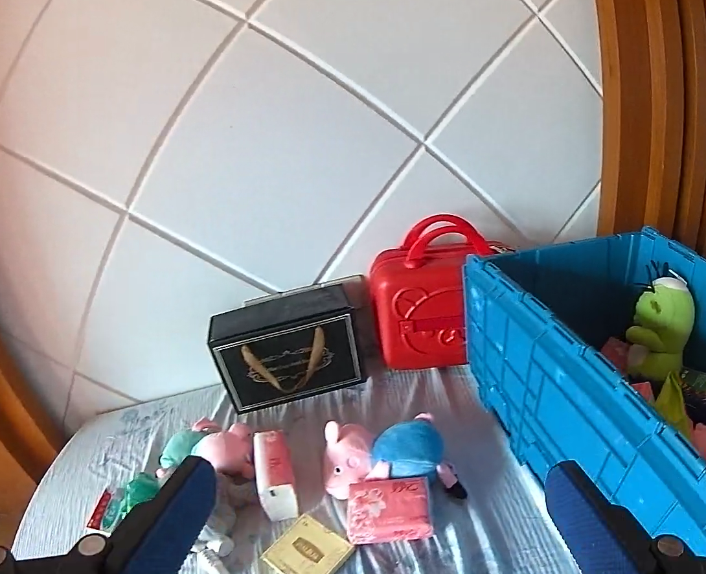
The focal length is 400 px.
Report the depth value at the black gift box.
72.9 centimetres
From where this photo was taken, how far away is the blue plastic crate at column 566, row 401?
34.7 centimetres
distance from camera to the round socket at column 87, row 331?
not in the image
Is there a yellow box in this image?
yes
